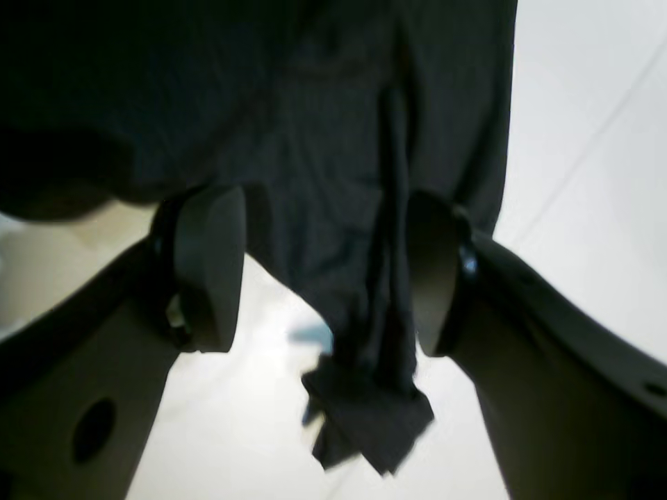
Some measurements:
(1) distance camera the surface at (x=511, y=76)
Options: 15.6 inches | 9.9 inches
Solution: 9.9 inches
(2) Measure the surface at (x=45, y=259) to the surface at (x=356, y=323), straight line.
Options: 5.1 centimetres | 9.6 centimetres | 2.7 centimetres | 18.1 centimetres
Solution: 18.1 centimetres
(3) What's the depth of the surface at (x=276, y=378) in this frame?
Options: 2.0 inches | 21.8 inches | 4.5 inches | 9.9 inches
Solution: 9.9 inches
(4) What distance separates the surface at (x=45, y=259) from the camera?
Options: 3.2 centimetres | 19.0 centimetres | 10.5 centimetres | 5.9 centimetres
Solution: 19.0 centimetres
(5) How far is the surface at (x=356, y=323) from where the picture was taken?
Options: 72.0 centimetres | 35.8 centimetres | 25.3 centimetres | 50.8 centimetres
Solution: 25.3 centimetres
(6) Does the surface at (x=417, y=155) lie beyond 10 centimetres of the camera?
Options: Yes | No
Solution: Yes
